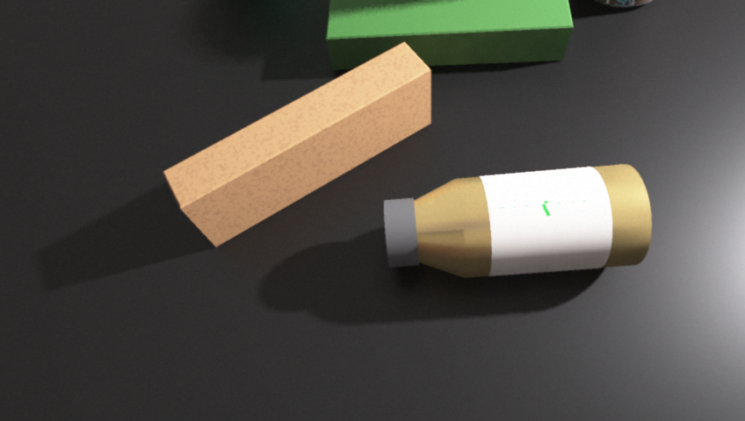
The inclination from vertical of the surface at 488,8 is 90 degrees.
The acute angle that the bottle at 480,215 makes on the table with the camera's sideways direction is 2 degrees.
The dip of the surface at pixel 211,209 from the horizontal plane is 90 degrees.
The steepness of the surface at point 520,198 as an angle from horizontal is 2 degrees.
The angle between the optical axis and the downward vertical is 28 degrees.
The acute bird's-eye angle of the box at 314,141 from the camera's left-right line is 32 degrees.
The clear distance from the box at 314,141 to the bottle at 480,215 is 39 mm.
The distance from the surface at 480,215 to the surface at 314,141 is 84 mm.
